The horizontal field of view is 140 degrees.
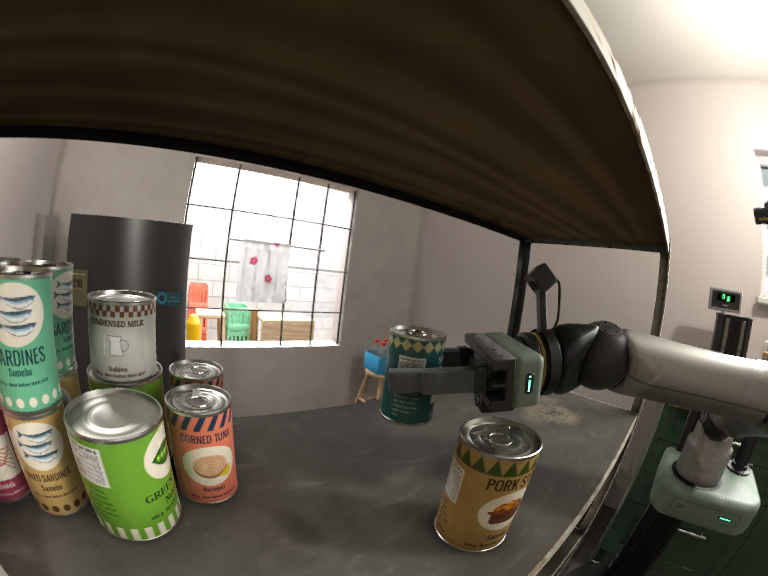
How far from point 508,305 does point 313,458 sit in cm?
193.8

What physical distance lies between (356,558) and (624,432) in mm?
435

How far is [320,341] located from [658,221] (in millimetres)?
2319

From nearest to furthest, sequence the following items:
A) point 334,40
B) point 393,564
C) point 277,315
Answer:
point 334,40, point 393,564, point 277,315

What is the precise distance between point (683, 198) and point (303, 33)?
1.907 metres

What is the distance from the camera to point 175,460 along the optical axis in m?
0.177

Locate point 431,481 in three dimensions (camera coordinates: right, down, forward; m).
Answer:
(0.046, 0.188, 0.264)

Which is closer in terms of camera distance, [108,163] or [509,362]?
[509,362]

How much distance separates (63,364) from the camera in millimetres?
151

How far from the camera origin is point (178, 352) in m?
1.144

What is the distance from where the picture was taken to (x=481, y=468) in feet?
0.555

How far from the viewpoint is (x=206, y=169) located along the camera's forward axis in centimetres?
322.1

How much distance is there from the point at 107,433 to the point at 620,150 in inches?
15.27

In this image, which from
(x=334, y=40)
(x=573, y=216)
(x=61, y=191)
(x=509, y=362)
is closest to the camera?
(x=334, y=40)

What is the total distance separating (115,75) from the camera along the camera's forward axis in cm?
12.0

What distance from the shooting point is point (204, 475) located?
17.7 cm

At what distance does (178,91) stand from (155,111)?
0.169 ft

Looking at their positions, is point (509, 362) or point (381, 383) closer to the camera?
point (509, 362)

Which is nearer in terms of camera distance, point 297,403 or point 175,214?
point 175,214

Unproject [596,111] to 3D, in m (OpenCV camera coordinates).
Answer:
(0.127, -0.105, 0.137)

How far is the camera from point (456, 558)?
164 millimetres

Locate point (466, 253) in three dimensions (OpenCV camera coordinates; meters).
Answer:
(0.622, -0.260, 2.311)

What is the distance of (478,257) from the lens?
221.8 centimetres
